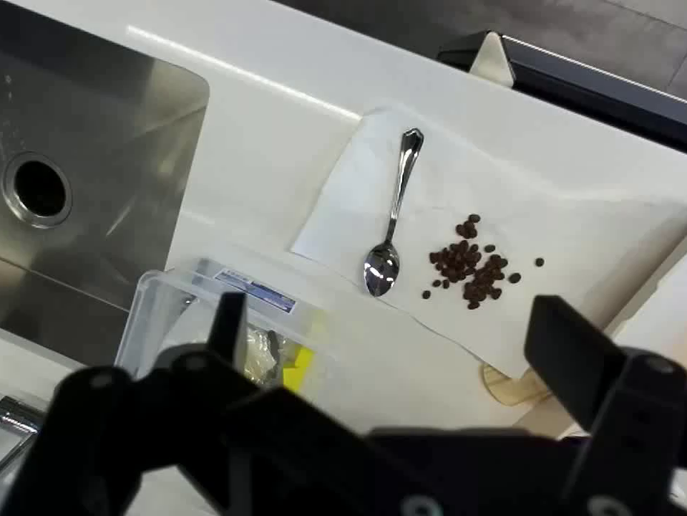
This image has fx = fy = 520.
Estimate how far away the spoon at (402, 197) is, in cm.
52.0
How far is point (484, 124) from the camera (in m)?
0.478
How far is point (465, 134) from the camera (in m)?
0.485
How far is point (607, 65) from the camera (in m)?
1.128
